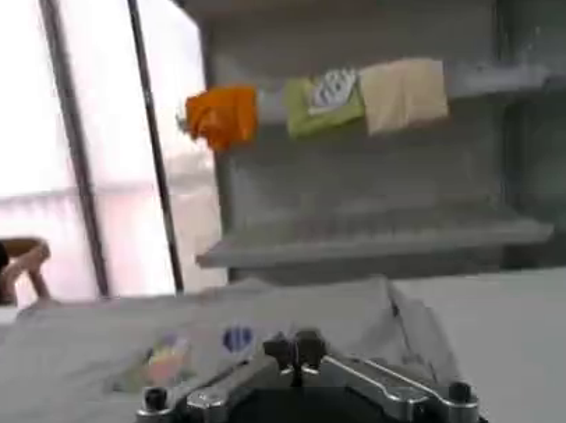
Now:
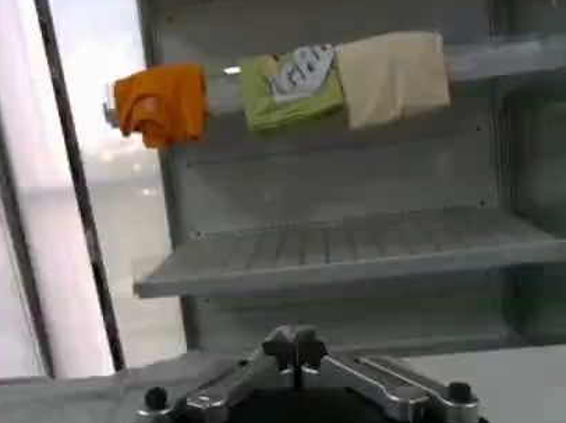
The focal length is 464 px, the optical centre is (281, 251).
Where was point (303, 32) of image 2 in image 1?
[337, 56]
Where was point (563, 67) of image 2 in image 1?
[543, 85]
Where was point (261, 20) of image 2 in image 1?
[301, 44]
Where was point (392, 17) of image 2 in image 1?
[411, 41]
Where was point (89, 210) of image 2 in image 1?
[167, 196]
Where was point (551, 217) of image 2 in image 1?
[539, 209]
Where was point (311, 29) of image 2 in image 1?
[343, 54]
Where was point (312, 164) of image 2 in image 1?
[342, 164]
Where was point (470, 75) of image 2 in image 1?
[466, 92]
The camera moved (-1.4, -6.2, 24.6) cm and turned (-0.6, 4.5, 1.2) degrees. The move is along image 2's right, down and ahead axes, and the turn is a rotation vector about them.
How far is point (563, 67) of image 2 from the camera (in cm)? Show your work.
Same point in image 1: (543, 85)
Lens distortion: small
Without the rotation = (543, 85) rotated by (0.6, -4.5, -1.2) degrees = (494, 81)
Shift in x = 494 − 563 = -69 px
Pixels from centre = 494 − 281 = 213 px
Depth = (focal length × move right − pixels from centre × move ahead) / shift = (464 × (-1.4) − 213 × 24.6) / (-69) = (-649.6 − 5239.8) / (-69) = -5889.4 / (-69) = 85.4 cm
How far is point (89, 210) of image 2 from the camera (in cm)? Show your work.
Same point in image 1: (167, 196)
Lens distortion: small
Without the rotation = (167, 196) rotated by (0.6, -4.5, -1.2) degrees = (126, 193)
Shift in x = 126 − 89 = 37 px
Pixels from centre = 126 − 281 = -155 px
Depth = (focal length × move right − pixels from centre × move ahead) / shift = (464 × (-1.4) − (-155) × 24.6) / 37 = (-649.6 − (-3813)) / 37 = 3163.4 / 37 = 85.5 cm
